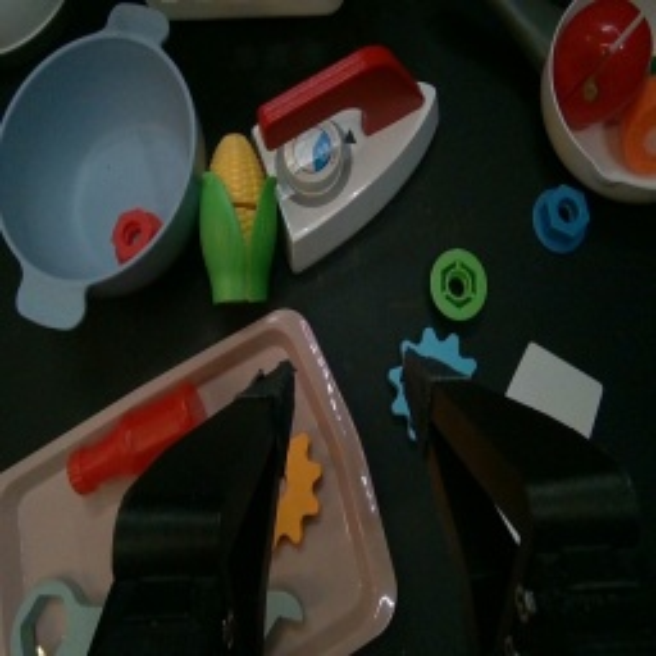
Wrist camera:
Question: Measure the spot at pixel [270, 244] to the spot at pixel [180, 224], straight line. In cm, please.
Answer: 4.9 centimetres

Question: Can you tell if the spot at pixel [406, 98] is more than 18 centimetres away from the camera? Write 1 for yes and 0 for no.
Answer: 1

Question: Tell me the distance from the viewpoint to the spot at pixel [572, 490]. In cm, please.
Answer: 7.1 centimetres

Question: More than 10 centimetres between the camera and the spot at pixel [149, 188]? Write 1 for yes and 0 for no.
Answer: 1

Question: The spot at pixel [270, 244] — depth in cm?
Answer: 23.1 centimetres

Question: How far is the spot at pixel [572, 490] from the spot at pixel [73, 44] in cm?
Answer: 29.0 centimetres

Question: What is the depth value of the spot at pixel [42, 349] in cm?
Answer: 25.2 centimetres

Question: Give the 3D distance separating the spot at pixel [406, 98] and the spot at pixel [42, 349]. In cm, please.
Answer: 25.3 centimetres

